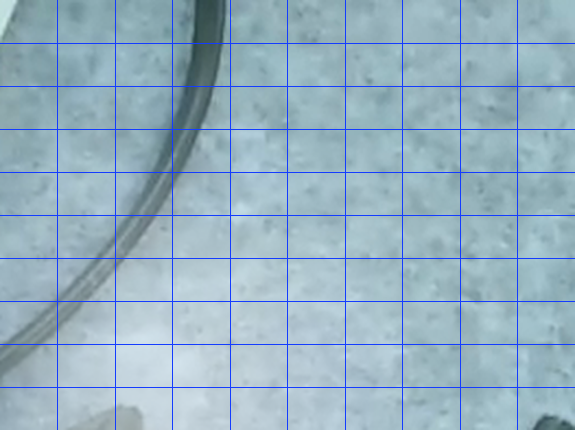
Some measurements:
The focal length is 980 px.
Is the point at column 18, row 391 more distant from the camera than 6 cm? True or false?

true

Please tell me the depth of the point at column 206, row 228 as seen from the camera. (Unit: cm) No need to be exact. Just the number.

16

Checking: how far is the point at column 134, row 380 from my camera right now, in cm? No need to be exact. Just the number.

15

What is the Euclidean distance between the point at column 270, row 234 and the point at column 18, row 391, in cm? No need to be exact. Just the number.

5

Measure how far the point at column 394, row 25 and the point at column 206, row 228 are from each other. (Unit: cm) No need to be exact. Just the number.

5

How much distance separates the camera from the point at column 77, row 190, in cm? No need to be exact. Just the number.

15

